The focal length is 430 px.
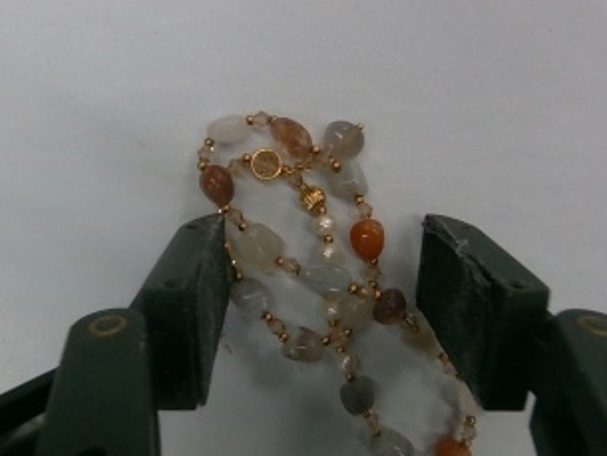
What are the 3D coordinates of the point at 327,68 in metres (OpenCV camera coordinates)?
(0.006, -0.038, 0.104)

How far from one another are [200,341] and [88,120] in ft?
0.223

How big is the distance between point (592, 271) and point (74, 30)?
14.0cm

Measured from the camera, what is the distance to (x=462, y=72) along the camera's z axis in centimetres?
10.5

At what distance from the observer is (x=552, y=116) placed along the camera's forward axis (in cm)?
10.6

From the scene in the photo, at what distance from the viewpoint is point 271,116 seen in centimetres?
10.4

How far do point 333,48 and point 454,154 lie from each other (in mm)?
39

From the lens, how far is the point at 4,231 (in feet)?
0.345

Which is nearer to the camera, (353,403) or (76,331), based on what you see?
(76,331)

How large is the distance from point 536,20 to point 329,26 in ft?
0.162

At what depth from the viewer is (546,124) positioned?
10.6 cm

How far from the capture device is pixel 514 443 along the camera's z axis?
111 millimetres

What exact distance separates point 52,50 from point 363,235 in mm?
88

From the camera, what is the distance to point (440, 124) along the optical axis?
105 millimetres

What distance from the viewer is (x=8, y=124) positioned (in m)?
0.104

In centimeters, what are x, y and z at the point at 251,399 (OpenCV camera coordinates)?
(-1.3, 4.3, 10.9)

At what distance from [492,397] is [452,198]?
1.96 inches

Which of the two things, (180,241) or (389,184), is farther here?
(389,184)

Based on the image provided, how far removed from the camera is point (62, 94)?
0.103 m

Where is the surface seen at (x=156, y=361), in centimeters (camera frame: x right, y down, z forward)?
(-2.3, 2.1, 6.6)

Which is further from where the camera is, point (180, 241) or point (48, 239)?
point (48, 239)
